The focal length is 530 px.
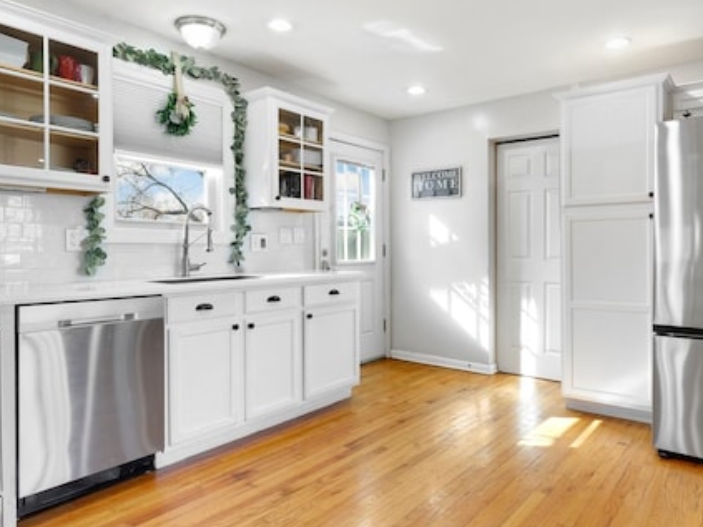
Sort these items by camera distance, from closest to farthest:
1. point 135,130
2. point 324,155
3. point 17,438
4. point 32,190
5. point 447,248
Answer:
point 17,438 < point 32,190 < point 135,130 < point 324,155 < point 447,248

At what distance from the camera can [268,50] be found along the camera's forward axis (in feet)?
11.9

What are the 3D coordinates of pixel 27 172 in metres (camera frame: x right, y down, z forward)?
(-1.54, -0.44, 2.55)

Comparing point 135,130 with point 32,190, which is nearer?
point 32,190

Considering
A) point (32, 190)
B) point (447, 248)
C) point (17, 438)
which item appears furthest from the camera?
point (447, 248)

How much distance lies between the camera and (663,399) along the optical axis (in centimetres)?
294

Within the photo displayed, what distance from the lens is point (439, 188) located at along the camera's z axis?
515 centimetres

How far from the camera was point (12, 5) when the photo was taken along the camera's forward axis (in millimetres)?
2445

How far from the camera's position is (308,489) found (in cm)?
259

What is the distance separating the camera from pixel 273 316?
331 centimetres

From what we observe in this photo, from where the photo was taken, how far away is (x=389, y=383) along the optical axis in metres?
4.56

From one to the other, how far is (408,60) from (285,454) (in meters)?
2.79

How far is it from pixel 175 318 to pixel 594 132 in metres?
2.95

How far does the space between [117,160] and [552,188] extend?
3.48 m

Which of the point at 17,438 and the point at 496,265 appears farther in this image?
the point at 496,265

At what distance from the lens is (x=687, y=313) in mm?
2855

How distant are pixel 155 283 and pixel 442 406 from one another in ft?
7.21

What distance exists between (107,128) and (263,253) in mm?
1536

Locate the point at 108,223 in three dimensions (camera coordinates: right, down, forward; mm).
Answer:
(-1409, -234, 3097)

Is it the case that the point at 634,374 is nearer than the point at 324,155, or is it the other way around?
the point at 634,374

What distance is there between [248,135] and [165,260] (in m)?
1.10

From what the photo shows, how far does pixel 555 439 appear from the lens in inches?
127

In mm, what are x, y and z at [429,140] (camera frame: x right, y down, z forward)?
(789, -1241, 5251)
